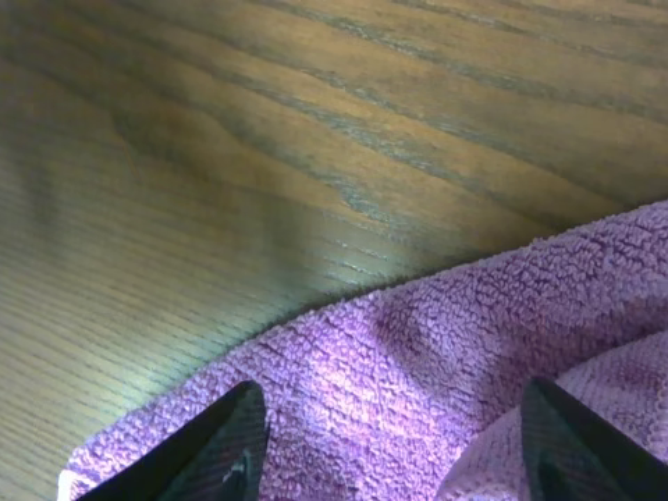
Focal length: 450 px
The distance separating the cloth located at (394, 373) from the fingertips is 37 millimeters.
